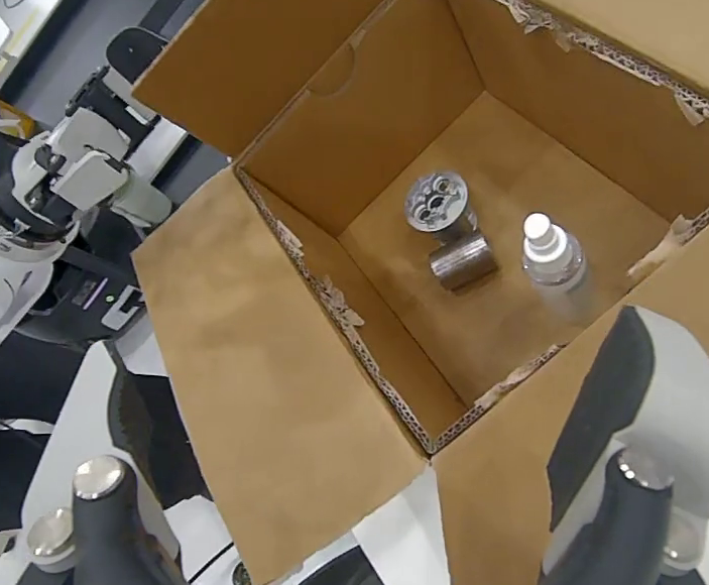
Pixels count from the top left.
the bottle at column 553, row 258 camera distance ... 30.4 cm
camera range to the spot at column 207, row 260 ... 38.7 cm
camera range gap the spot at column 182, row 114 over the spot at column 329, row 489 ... 9.8 cm
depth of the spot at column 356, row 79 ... 42.3 cm
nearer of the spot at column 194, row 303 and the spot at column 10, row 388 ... the spot at column 194, row 303
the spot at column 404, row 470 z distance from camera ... 25.3 cm
